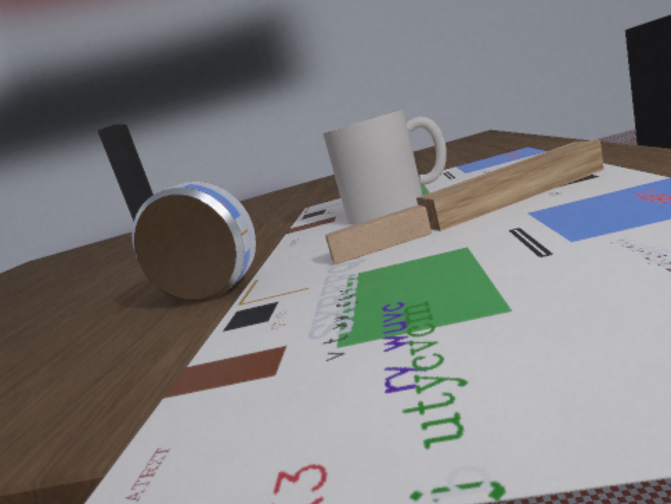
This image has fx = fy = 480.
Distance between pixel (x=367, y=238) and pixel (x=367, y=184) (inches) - 4.0 inches
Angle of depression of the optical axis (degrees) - 14 deg
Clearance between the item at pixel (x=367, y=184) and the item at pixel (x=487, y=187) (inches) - 2.5 inches
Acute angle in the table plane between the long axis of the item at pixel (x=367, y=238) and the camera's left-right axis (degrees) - 11 deg
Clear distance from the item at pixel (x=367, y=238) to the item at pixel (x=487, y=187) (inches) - 0.2 inches
